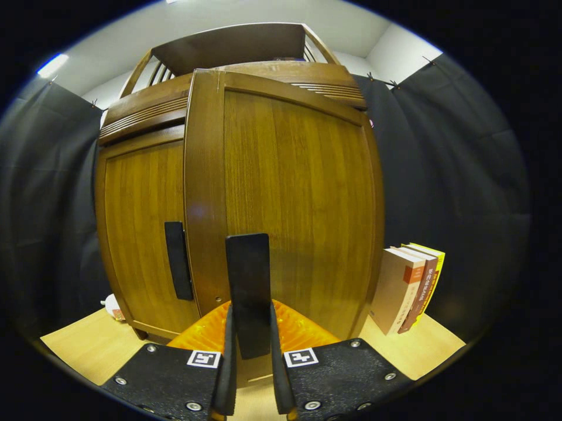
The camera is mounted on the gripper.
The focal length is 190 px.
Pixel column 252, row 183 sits 6.7 inches from the camera.
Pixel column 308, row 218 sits 8.1 inches from the camera.
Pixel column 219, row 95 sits 5.7 inches from the camera.
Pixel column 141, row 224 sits 11.1 inches from the camera.
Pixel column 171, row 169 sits 11.1 inches from the camera.
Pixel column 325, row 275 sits 8.9 inches from the camera.
